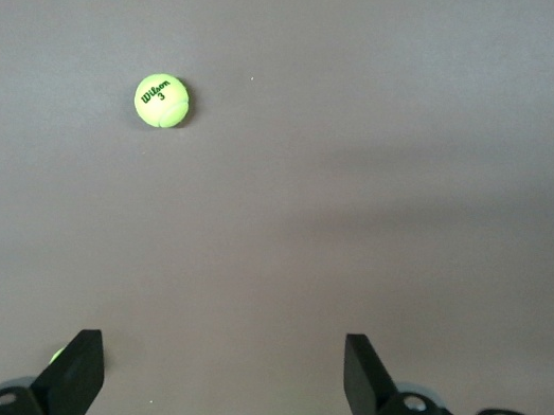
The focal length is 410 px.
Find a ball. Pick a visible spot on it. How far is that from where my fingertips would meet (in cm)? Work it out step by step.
Where the fingertips would meet: at (224, 356), depth: about 16.4 cm
Ball: at (160, 96), depth: about 51.0 cm
Forward = object depth - fingertip depth = 51.0 - 16.4 = 34.6 cm
Right of the fingertips: about -10.1 cm
Down from the fingertips: about -19.2 cm
Straight-line distance = sqrt(forward^2 + right^2 + down^2) = sqrt(34.6^2 + (-10.1)^2 + (-19.2)^2) = 40.8 cm
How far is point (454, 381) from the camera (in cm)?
65.6
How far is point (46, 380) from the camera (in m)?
0.12
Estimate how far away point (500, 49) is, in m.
0.56
